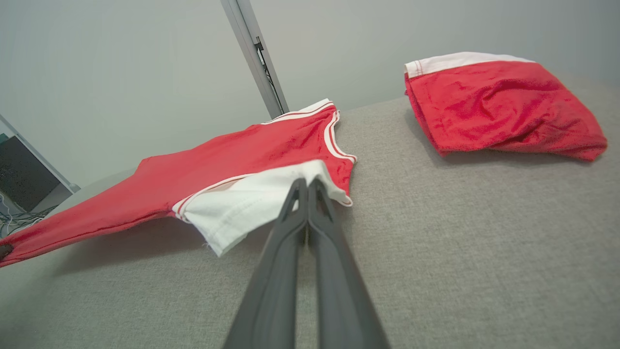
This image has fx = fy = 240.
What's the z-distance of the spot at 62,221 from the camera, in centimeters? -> Approximately 29.7 centimeters.
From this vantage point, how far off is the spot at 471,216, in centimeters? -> Approximately 18.7 centimeters.
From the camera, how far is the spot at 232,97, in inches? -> Approximately 28.4 inches.
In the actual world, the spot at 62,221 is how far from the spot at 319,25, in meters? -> Approximately 0.625 meters.
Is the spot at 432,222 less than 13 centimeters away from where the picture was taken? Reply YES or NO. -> NO.
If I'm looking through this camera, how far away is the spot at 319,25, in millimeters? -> Approximately 585 millimeters.
